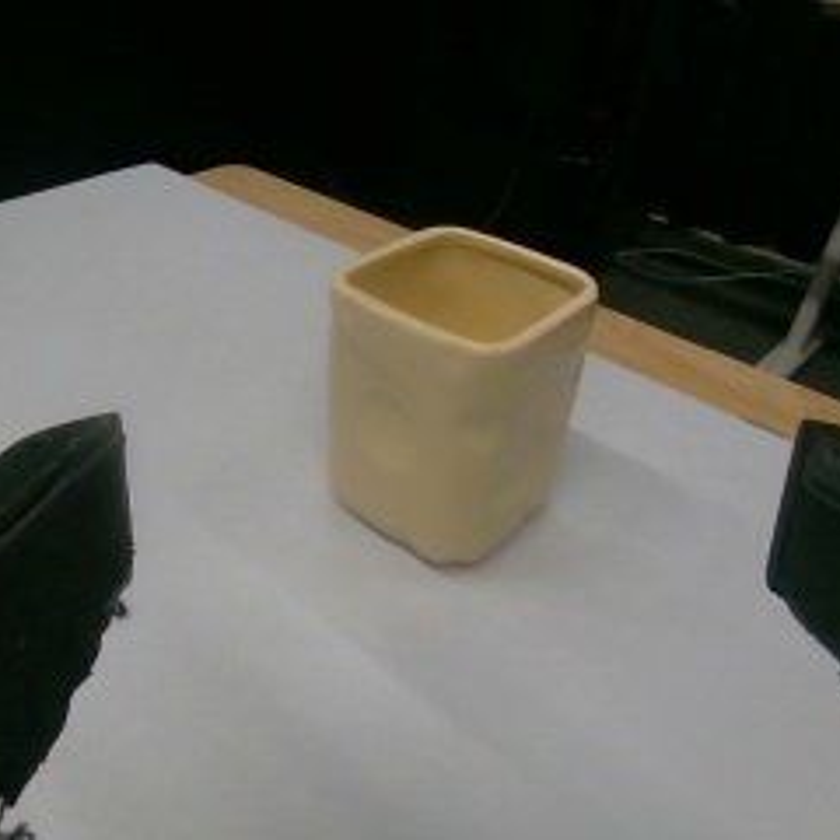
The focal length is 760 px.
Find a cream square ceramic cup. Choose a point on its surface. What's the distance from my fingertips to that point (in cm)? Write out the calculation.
Where the fingertips would meet: pixel (433, 463), depth ≈ 11.2 cm
Cream square ceramic cup: pixel (460, 386), depth ≈ 25.8 cm
Forward = object depth - fingertip depth = 25.8 - 11.2 = 14.6 cm
Right of the fingertips ≈ 2.1 cm
Down from the fingertips ≈ -1.7 cm
Straight-line distance = sqrt(forward^2 + right^2 + down^2) = sqrt(14.6^2 + 2.1^2 + (-1.7)^2) = 14.8 cm
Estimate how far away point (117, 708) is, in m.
0.26
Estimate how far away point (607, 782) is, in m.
0.25
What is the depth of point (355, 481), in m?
0.32
